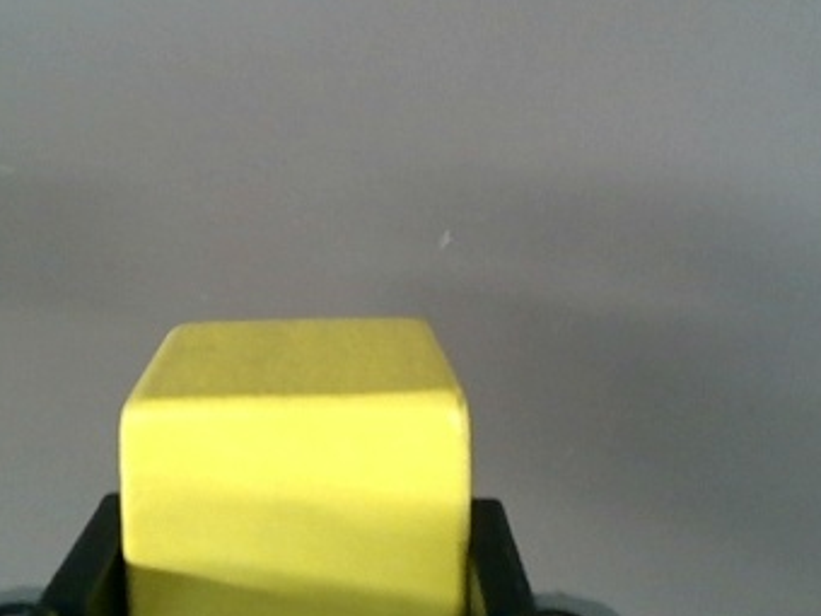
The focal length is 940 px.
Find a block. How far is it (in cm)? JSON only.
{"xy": [293, 452], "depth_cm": 13.5}
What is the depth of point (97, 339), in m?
0.370
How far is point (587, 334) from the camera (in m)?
0.361
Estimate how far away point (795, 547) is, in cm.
37.9
